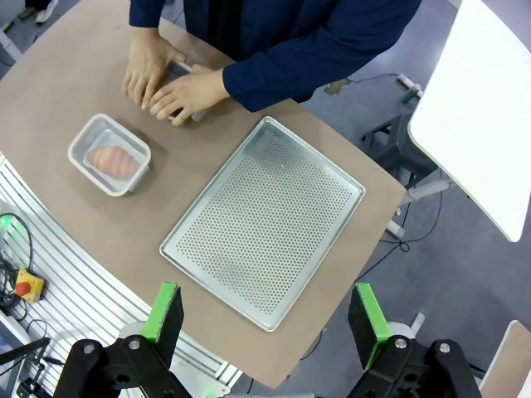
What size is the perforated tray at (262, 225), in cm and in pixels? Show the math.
Real size ≈ 40.7 cm
Edge pixels: (213, 293), (320, 153)
Size in pixels = √((320 - 213)² + (293 - 153)²) = 176 px
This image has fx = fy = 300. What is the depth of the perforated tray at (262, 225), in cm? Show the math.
Distance from the camera = focal length · real size / size in pixels = 300 · 40.7 / 176 = 69.4 cm
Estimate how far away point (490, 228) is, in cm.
178.2
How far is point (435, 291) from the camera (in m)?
1.643
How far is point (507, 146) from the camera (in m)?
0.836
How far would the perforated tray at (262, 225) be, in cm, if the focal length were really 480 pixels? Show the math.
Distance from the camera = focal length · real size / size in pixels = 480 · 40.7 / 176 = 111.0 cm
